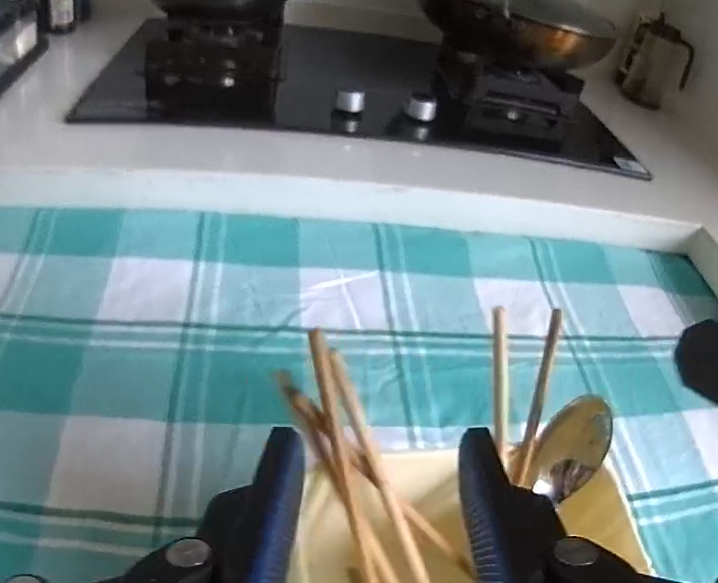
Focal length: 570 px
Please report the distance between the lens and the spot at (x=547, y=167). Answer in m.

around 0.667 meters

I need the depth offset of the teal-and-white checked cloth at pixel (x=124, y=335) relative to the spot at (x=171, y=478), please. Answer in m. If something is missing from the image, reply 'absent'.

around 0.085 meters

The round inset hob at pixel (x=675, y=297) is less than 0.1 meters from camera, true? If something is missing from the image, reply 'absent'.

absent

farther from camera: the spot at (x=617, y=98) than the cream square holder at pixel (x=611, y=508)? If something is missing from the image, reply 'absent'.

yes

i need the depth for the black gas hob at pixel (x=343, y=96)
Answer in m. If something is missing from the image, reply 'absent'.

around 0.648 meters

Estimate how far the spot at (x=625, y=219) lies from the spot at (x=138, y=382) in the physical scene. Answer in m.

around 0.556 meters

